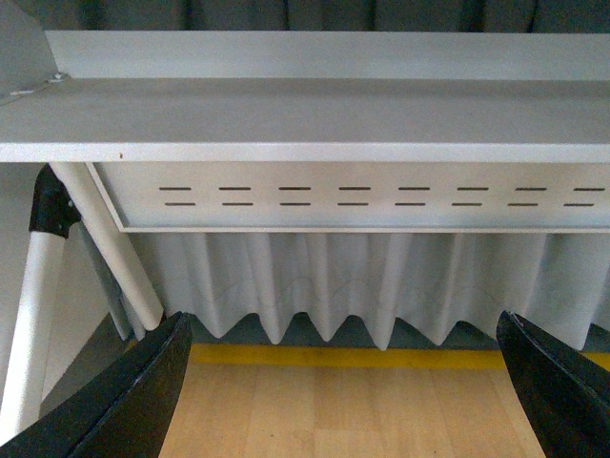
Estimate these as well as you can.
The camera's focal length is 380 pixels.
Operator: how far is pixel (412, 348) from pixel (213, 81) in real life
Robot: 64.7 centimeters
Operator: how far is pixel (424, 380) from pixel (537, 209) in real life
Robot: 38.7 centimeters
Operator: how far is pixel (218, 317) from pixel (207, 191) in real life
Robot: 30.8 centimeters
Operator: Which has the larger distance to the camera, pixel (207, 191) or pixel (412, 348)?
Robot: pixel (412, 348)
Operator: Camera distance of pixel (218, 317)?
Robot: 75.5 centimeters
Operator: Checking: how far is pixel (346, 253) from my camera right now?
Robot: 68.9 centimeters
